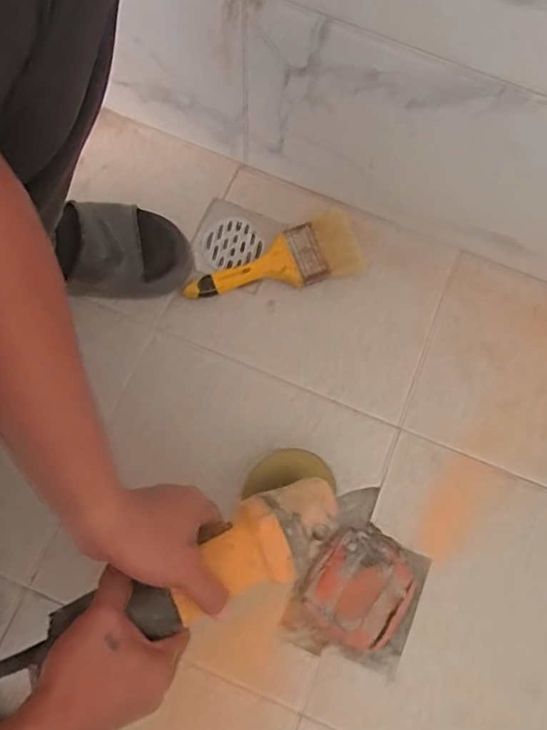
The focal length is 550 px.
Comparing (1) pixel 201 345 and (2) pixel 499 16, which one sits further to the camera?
(1) pixel 201 345

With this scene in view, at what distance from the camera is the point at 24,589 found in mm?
572

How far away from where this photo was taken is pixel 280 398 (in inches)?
24.68

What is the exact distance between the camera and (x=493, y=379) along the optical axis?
0.641m

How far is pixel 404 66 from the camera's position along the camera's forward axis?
45.4 cm

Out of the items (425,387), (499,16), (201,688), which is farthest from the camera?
(425,387)

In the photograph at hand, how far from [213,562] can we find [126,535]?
0.090 metres

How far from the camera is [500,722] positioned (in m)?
0.558

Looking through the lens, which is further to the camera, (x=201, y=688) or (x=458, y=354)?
(x=458, y=354)

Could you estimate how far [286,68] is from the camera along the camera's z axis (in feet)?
1.681

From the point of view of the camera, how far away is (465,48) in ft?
1.373

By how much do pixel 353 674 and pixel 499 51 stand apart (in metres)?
0.574

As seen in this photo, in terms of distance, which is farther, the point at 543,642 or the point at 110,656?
the point at 543,642

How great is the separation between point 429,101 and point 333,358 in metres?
0.284

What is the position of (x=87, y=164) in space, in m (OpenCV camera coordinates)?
(-0.232, -0.253, 0.683)

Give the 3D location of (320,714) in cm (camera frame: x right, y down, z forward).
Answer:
(4.6, 33.6, 55.4)

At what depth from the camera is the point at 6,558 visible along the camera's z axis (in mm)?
579

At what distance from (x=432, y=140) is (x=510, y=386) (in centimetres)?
29.4

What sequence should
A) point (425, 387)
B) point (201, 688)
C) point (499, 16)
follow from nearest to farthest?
point (499, 16)
point (201, 688)
point (425, 387)

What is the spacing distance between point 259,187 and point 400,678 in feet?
1.858

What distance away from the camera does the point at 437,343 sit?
647mm

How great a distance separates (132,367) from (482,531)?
1.388 feet

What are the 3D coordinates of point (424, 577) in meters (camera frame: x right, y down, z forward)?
(0.157, 0.220, 0.590)
